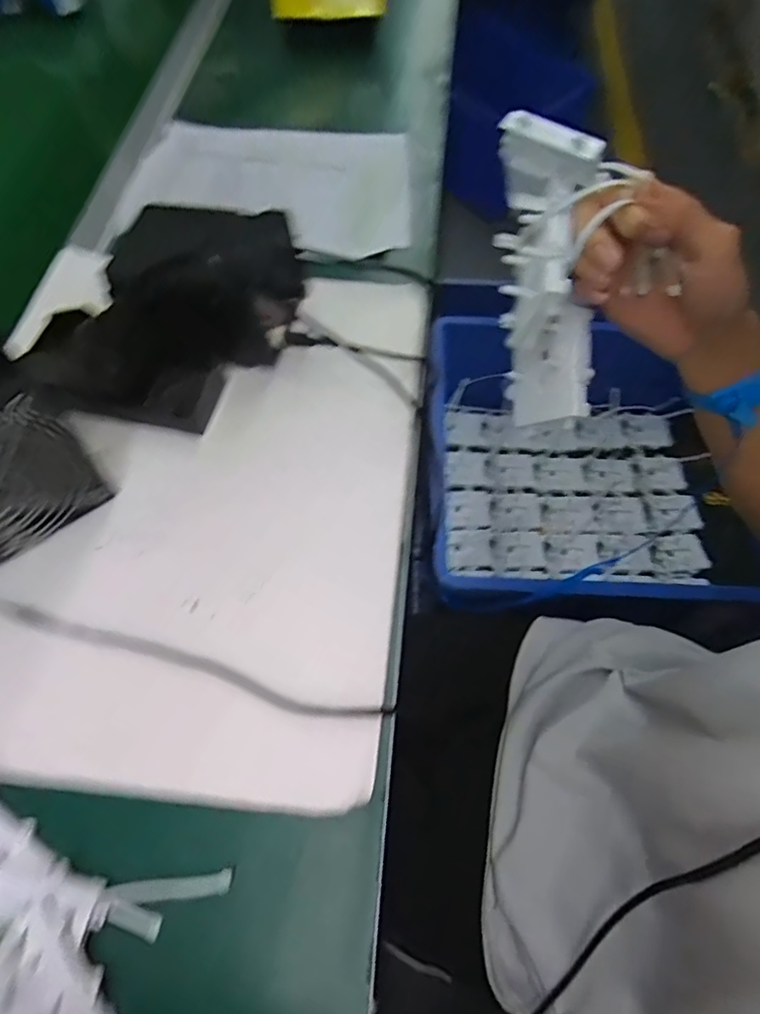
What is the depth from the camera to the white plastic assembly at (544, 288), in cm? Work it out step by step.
Edges: (537, 114), (527, 427)
Actual size across the line of sight ≈ 19.8 cm
Apparent size = √((537 - 527)² + (427 - 114)²) = 313 px
Focal length ≈ 540 px
Depth = focal length · actual size / apparent size = 540 · 19.8 / 313 = 34.2 cm
